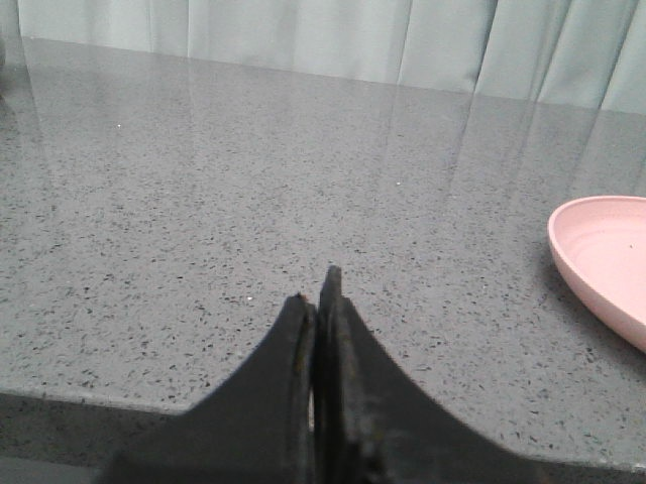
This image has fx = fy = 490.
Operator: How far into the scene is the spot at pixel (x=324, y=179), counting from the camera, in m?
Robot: 0.388
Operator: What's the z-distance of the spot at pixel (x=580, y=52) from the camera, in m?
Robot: 0.726
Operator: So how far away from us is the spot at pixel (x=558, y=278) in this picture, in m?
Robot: 0.288
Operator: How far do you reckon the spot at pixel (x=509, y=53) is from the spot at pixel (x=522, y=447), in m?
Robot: 0.663
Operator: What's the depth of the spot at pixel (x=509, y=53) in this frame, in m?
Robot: 0.725
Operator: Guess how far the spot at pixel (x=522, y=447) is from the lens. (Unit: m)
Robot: 0.181
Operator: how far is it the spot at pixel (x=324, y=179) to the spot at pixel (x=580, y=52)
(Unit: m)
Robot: 0.546
